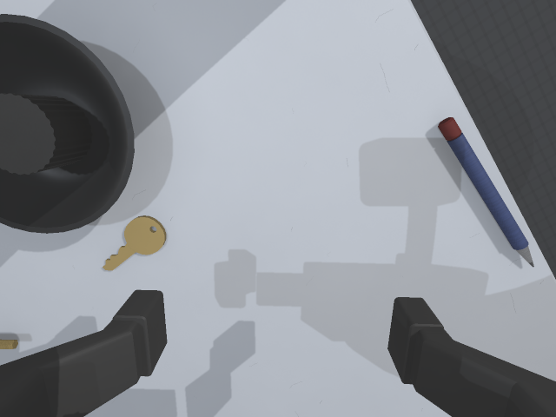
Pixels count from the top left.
| camera-to-spot at pixel <397, 40> distance | 17.2 cm. |
| the key seen at <138, 240> depth estimate | 19.9 cm. |
| depth to the pen seen at <485, 187> | 18.5 cm. |
